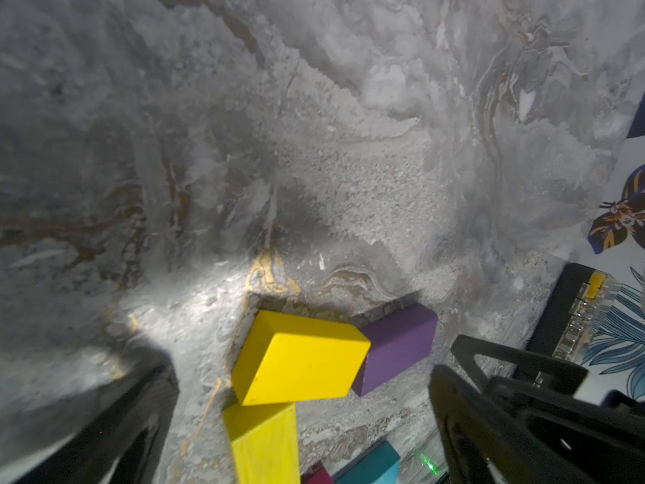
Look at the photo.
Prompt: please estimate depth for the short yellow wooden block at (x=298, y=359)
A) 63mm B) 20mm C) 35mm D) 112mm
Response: D

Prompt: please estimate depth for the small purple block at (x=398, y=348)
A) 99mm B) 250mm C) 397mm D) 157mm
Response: D

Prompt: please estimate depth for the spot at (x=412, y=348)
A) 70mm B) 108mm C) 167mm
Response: C

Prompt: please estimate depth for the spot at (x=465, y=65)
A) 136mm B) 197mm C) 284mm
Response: A

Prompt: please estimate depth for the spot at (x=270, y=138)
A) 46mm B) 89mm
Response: B

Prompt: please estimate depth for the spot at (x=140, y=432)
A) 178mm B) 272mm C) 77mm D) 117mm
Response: C

